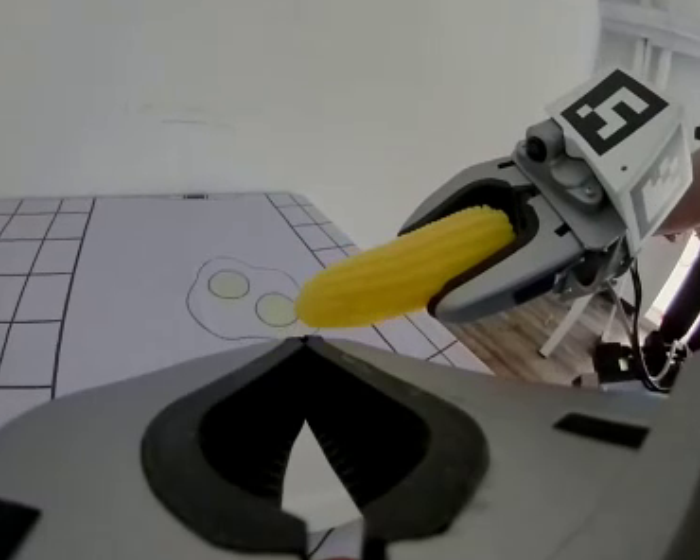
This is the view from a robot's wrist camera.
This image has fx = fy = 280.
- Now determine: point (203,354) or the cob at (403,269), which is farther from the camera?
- Point (203,354) sits farther back.
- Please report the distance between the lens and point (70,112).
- About 22.8 cm.
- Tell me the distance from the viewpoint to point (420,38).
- Estimated at 47.9 cm.
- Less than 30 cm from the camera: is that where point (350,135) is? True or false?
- false
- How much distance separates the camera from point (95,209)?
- Roughly 30.0 cm from the viewpoint.
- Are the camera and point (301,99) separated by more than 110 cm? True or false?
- false
